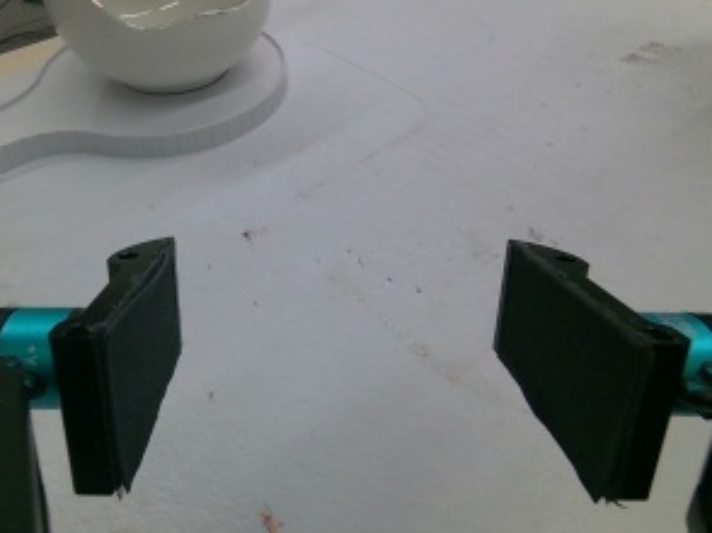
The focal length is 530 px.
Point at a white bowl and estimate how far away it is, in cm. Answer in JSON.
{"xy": [151, 1], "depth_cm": 35.7}
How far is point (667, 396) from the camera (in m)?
0.069
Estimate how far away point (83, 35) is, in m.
0.290
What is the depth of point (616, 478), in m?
0.072
